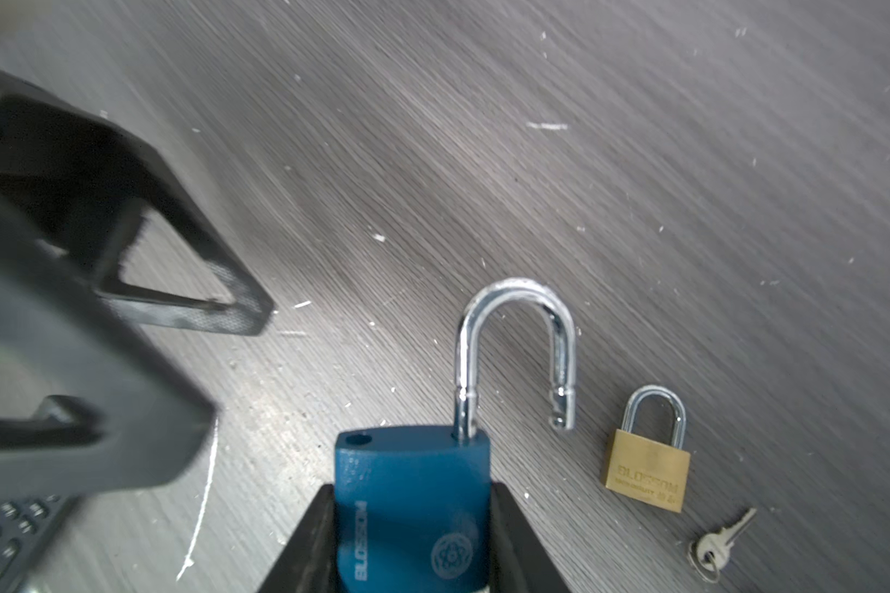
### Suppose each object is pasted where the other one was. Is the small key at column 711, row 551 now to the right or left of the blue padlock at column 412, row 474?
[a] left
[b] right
a

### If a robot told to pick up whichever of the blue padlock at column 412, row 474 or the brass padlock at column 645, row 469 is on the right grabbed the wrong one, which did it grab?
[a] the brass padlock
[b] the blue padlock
b

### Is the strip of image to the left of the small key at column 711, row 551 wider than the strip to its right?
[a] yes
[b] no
a

